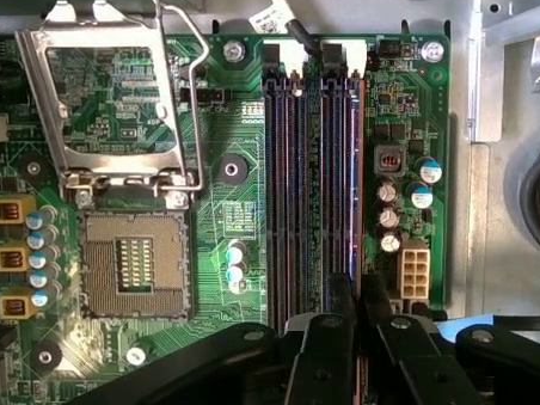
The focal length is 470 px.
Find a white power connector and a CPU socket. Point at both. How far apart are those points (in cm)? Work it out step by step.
White power connector: at (415, 271), depth ≈ 16.8 cm
CPU socket: at (132, 263), depth ≈ 18.0 cm
Gap in the image plane ≈ 10.6 cm
Depth gap = 18.0 - 16.8 = 1.2 cm
Distance = sqrt(gap in the image plane^2 + depth gap^2) = sqrt(10.6^2 + 1.2^2) = 10.7 cm
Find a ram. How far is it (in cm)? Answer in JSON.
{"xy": [355, 173], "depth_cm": 15.9}
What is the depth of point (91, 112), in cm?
17.5
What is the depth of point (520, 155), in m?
0.19
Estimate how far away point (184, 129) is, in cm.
17.2
